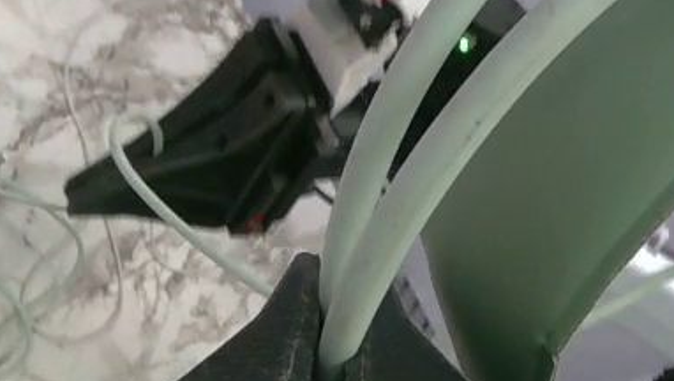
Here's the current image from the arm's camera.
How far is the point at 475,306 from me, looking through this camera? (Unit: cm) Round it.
12 cm.
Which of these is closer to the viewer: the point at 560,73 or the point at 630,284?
The point at 560,73.
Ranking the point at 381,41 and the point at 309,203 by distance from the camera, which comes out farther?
The point at 309,203.
